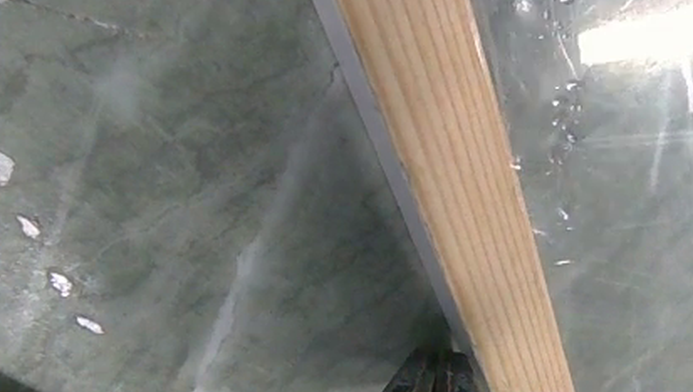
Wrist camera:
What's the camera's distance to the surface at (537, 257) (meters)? The surface at (537, 257) sits about 0.133 m away.
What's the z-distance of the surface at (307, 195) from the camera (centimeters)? It's 12.1 cm away.
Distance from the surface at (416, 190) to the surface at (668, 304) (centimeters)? ~8.3 cm
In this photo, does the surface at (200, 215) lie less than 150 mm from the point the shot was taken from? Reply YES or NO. YES.
